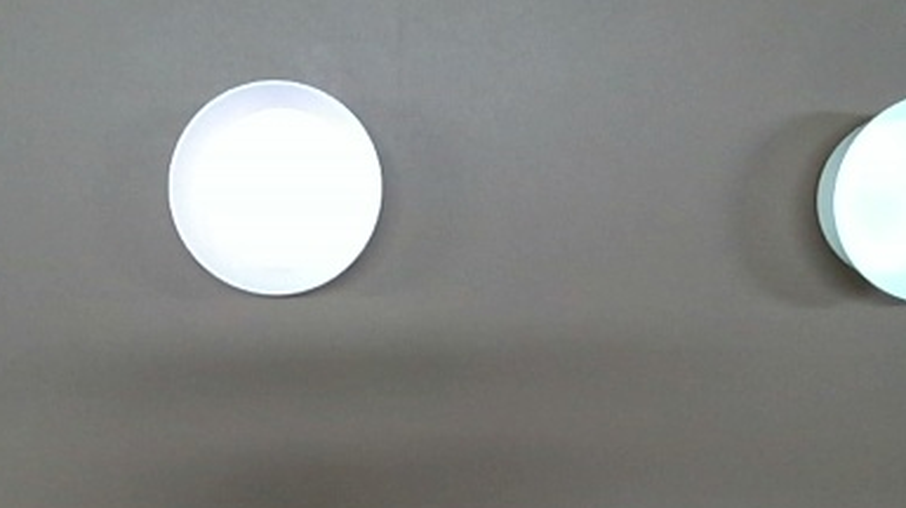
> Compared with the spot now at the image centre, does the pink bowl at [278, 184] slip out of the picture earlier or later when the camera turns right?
earlier
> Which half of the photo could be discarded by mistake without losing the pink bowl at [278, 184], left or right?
right
